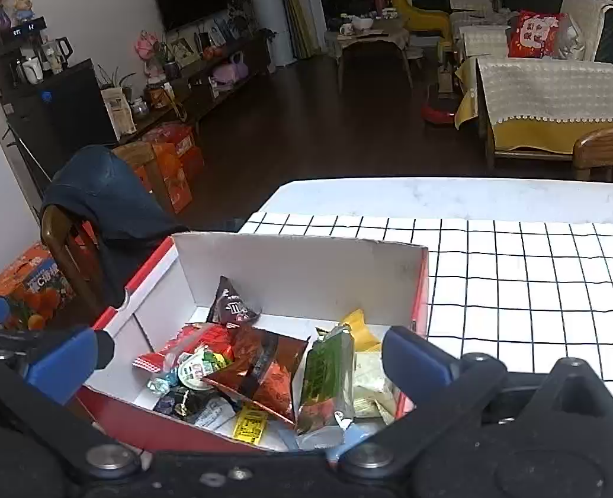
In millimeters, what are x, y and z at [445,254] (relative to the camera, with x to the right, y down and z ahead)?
(175, 9, 536)

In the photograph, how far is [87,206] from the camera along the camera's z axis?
33.43 inches

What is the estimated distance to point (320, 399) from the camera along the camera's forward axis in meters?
0.336

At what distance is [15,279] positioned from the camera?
154.0 cm

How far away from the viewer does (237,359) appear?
377 millimetres

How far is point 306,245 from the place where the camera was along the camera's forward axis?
43.0 centimetres

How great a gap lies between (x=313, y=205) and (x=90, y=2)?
2.671 meters

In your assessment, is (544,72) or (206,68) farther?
(206,68)

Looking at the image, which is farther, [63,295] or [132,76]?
[132,76]

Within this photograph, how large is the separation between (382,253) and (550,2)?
3.065 metres

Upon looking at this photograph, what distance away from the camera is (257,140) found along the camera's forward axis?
2.888m

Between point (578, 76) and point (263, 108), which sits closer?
point (578, 76)

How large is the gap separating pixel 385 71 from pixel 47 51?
2845 millimetres

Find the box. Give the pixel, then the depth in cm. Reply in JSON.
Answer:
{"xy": [156, 422], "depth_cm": 30.4}

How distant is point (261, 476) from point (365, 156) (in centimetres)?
244.4

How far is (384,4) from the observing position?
399.3cm

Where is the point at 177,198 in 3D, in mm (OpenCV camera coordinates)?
(-673, -266, 2232)

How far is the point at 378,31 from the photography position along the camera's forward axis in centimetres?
317.8
